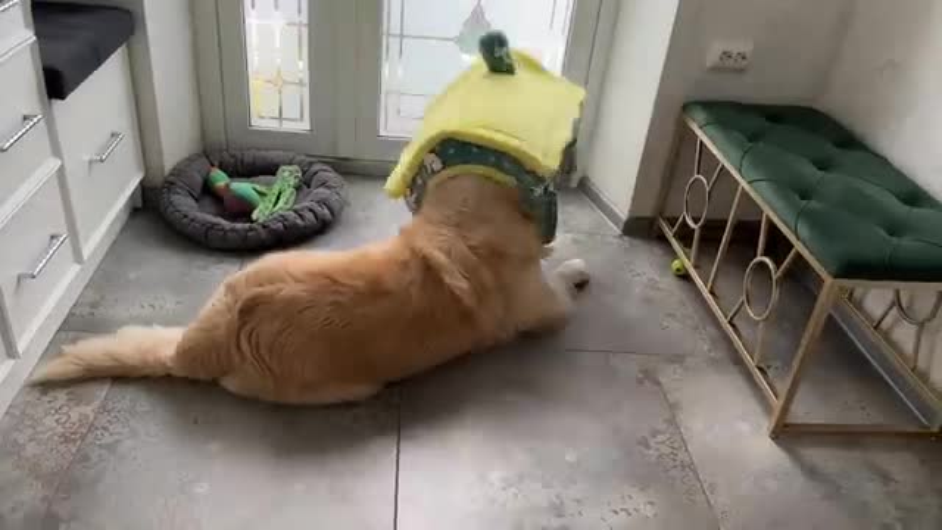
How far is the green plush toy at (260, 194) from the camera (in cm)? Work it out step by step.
Opposite edges: (207, 183), (301, 181)
True span ~ 27.1 cm
Span in the image = sqrt((301 - 207)**2 + (183 - 181)**2) = 94 px
Focal length ~ 820 px
Depth = focal length * true span / span in the image = 820 * 27.1 / 94 = 236.4 cm
